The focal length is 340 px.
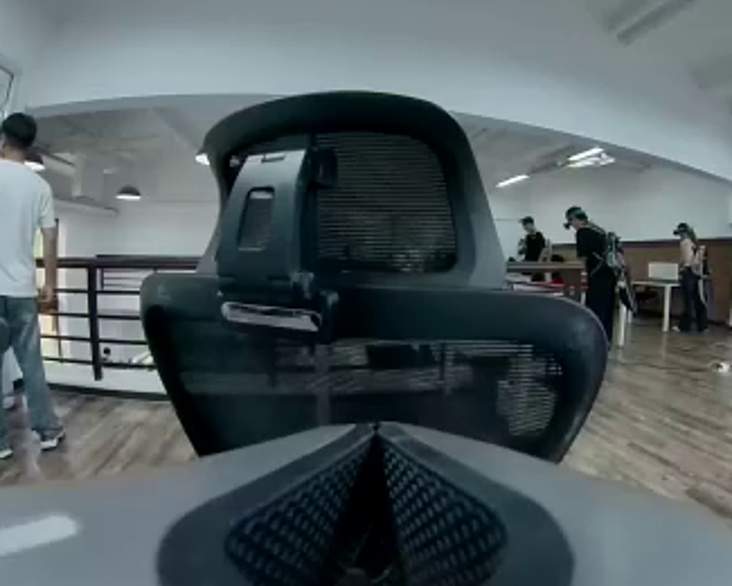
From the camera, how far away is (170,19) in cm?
181.9

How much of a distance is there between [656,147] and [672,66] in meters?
1.15

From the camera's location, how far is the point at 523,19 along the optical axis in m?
2.19

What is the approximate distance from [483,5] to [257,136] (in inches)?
118.35

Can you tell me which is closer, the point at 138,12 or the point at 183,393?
the point at 183,393

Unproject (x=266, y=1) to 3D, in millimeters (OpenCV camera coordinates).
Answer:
(-748, -2102, 1917)

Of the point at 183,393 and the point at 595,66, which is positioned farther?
the point at 595,66

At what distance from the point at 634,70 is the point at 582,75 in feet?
2.59

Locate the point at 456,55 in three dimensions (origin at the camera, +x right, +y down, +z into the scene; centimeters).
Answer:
(68.4, -180.6, 217.8)

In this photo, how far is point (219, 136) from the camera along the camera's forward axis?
0.35 meters

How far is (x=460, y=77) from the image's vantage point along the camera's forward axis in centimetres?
220.6

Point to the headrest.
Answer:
(329,192)

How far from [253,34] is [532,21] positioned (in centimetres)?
232.2

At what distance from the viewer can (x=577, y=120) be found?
2387 mm

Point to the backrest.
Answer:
[361,363]

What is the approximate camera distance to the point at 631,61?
2384 mm

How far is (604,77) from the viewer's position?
237.8cm

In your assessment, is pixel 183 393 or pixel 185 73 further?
pixel 185 73

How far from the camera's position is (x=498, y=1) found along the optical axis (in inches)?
83.84
